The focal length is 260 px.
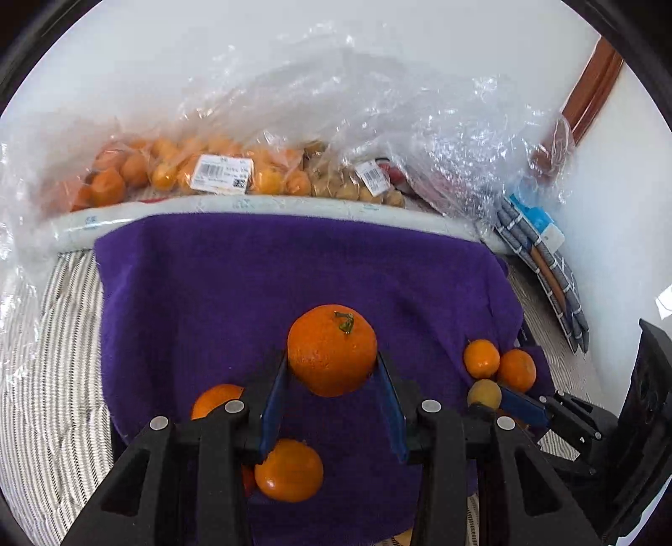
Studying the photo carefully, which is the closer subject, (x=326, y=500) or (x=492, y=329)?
(x=326, y=500)

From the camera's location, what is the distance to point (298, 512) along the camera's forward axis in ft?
0.337

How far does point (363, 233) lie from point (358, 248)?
1.3cm

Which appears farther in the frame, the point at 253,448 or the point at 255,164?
the point at 255,164

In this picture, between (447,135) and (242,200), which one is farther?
(447,135)

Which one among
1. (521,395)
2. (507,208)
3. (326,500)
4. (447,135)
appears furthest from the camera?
(507,208)

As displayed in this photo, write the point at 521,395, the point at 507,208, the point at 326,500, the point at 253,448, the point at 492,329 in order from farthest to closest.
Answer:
the point at 507,208 > the point at 492,329 > the point at 521,395 > the point at 326,500 > the point at 253,448

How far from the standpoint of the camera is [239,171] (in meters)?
0.209

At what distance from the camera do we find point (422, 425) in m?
0.072

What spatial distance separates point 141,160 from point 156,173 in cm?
3.1

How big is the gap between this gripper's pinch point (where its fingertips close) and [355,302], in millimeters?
70

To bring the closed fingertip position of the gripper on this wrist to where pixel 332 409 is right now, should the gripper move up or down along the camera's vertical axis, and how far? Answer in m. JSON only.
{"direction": "down", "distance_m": 0.036}

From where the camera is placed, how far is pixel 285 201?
19.7 centimetres

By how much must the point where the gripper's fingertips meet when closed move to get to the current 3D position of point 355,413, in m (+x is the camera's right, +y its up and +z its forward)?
(0.015, -0.041, 0.017)

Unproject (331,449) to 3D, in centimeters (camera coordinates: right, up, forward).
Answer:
(0.0, -9.2, 13.0)

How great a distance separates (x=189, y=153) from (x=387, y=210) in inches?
8.12

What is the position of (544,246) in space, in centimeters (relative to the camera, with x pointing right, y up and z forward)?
(29.7, 6.3, 26.6)

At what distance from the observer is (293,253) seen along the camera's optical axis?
0.624ft

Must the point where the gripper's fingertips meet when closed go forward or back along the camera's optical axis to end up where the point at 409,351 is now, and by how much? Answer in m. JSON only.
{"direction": "forward", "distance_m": 0.053}

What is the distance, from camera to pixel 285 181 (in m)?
0.221

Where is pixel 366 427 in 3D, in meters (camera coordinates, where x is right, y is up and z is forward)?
(0.021, -0.084, 0.144)

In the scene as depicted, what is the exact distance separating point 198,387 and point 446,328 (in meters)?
0.191

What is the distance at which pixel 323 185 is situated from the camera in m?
0.243

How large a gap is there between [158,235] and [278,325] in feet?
0.336

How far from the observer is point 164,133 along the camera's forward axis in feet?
0.627

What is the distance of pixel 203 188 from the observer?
20.3 centimetres

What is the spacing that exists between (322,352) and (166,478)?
0.075 metres
